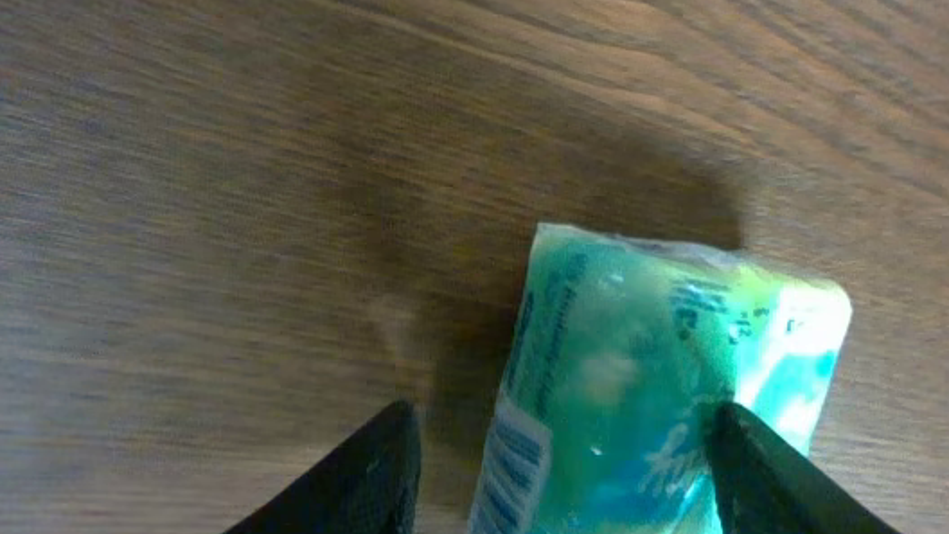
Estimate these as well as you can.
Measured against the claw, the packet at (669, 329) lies right.
